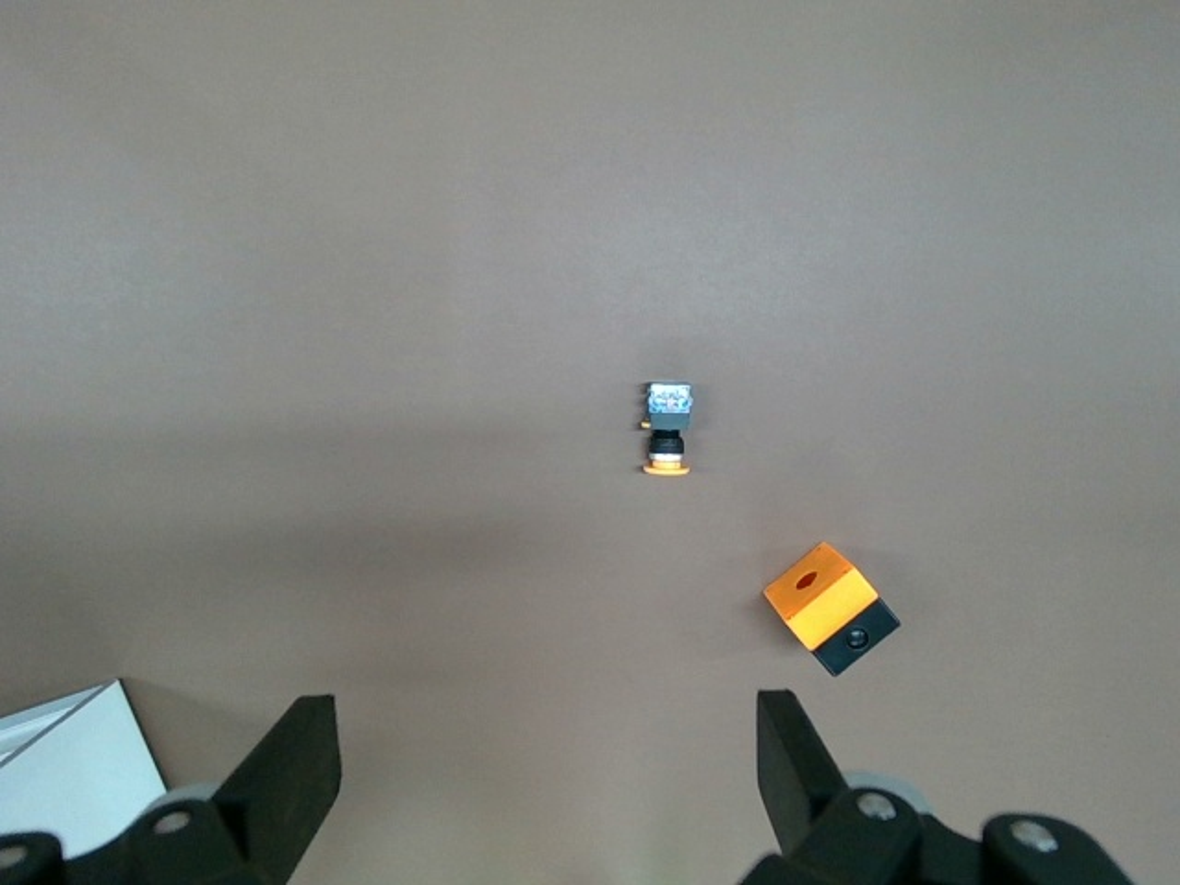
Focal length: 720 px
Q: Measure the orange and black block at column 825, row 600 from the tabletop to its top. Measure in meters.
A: About 0.078 m
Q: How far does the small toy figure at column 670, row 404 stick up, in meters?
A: About 0.028 m
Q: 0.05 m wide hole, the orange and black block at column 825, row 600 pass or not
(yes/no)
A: No
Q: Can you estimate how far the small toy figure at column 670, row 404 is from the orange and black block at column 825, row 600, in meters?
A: About 0.200 m
